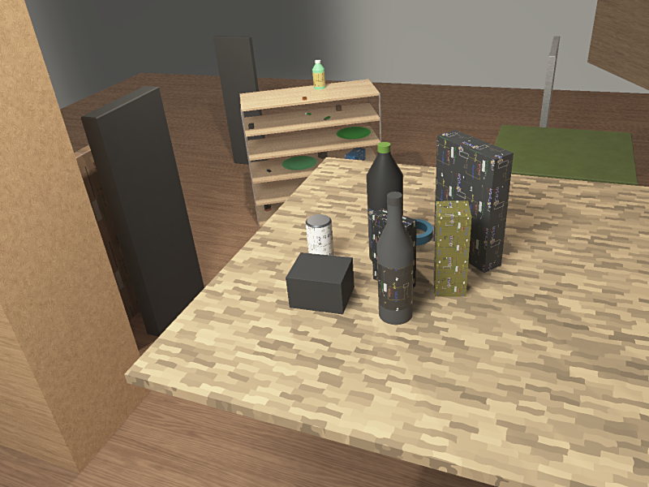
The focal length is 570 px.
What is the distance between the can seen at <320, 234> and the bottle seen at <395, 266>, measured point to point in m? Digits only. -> 0.30
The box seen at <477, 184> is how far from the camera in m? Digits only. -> 1.31
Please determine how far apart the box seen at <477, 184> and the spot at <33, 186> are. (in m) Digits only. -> 1.28
